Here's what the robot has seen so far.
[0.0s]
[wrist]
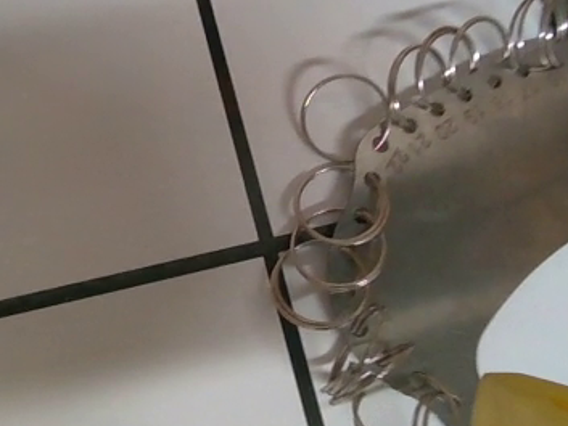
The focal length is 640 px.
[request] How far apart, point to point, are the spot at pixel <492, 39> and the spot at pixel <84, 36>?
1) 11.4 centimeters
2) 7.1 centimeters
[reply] 1)
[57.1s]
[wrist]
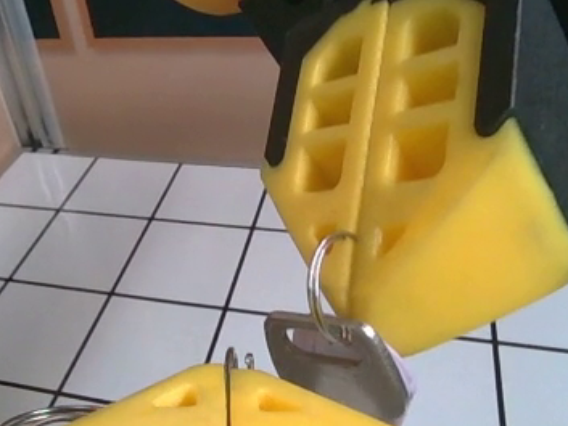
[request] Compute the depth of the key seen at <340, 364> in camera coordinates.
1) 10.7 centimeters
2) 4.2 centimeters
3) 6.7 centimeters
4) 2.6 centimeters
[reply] 1)
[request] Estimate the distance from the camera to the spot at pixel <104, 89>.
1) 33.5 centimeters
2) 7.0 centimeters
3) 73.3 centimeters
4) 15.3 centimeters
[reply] 3)
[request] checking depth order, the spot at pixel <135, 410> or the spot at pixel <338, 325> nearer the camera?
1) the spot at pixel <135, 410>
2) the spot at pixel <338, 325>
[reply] 1)
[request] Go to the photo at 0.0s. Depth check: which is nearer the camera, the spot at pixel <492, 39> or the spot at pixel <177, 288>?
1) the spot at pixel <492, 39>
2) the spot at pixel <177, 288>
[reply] 2)
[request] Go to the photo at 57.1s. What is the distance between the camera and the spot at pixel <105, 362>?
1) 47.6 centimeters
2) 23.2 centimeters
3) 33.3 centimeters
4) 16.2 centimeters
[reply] 1)
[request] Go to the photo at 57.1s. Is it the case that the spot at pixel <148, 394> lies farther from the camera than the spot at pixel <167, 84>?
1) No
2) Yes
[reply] 1)
